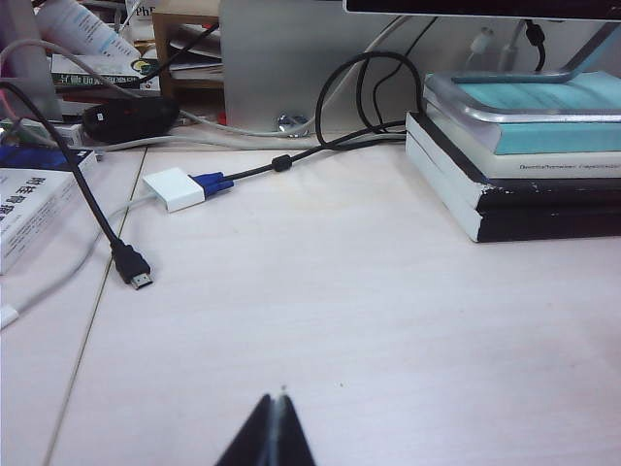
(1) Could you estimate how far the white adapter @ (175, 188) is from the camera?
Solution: around 0.419 m
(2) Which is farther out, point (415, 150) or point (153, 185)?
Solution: point (415, 150)
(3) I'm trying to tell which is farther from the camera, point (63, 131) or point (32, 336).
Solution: point (63, 131)
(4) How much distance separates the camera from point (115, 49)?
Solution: around 0.564 m
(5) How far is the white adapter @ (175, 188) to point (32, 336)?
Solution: around 0.179 m
